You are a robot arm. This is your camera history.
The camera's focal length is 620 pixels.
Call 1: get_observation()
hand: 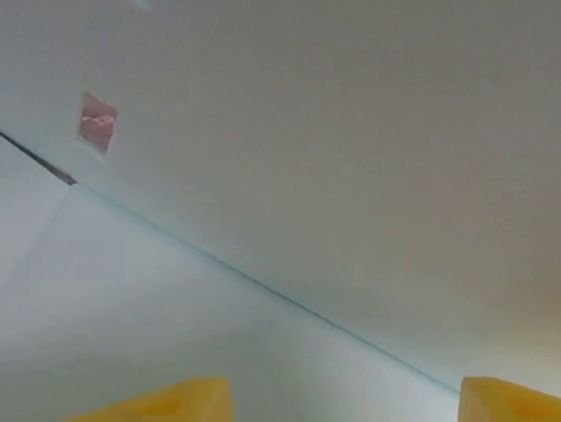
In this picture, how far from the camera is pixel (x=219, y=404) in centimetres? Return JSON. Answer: {"answer_cm": 8.7}
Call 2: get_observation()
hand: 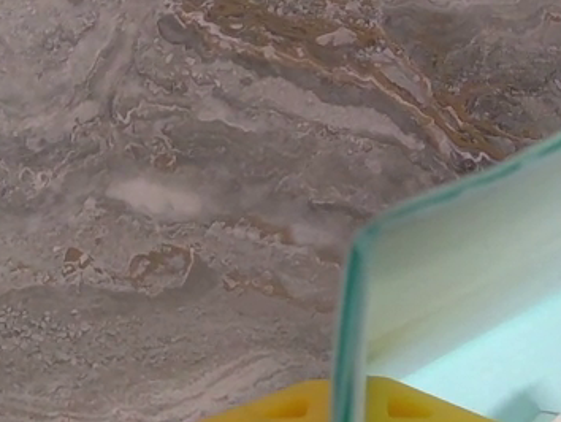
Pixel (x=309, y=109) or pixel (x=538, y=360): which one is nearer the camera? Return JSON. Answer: {"answer": "pixel (x=538, y=360)"}
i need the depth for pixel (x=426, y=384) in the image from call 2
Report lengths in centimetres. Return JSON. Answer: {"answer_cm": 20.4}
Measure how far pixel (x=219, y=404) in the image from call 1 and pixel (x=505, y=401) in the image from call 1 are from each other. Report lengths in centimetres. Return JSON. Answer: {"answer_cm": 3.8}
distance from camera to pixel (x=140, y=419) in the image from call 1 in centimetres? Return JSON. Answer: {"answer_cm": 7.9}
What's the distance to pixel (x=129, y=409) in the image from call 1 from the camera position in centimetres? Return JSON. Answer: {"answer_cm": 8.1}
